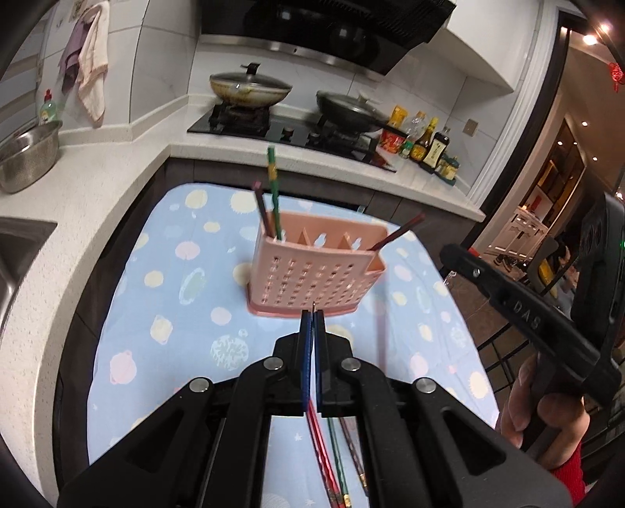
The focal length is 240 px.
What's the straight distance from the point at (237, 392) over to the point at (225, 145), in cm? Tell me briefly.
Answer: I'd say 68.8 cm.
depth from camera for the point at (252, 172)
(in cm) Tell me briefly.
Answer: It's 67.2 cm away.
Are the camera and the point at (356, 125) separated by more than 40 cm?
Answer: Yes.
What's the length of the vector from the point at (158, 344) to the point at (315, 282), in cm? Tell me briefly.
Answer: About 22.8 cm, straight-line.
